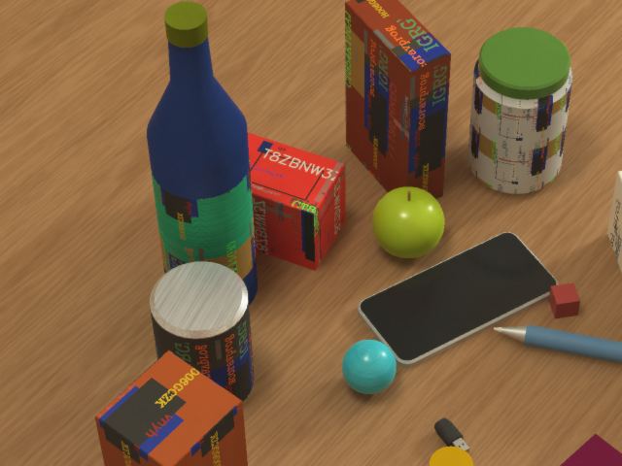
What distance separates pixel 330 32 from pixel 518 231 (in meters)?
0.30

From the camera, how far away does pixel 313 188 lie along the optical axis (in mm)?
1411

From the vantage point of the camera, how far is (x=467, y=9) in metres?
1.66

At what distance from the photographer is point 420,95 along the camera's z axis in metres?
1.39

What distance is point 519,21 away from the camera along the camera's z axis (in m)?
1.65

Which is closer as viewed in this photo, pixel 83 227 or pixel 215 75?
pixel 83 227

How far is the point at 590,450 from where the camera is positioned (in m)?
1.27

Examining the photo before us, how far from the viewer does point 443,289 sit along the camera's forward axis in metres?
1.42

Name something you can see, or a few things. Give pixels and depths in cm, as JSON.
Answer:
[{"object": "cube", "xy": [564, 300], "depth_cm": 139.8}, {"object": "phone", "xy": [457, 299], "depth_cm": 141.5}]

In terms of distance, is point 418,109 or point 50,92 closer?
point 418,109

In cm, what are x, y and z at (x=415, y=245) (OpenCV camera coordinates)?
(8.6, 1.0, 142.2)

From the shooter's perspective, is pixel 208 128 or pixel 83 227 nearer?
pixel 208 128

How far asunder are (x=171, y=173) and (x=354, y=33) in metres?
0.23

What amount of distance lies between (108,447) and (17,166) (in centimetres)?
46.2

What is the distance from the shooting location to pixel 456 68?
5.269ft

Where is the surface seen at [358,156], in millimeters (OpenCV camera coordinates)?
(42, -68, 1529)

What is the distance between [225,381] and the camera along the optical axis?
131.8 cm

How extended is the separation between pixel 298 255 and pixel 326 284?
0.03 metres
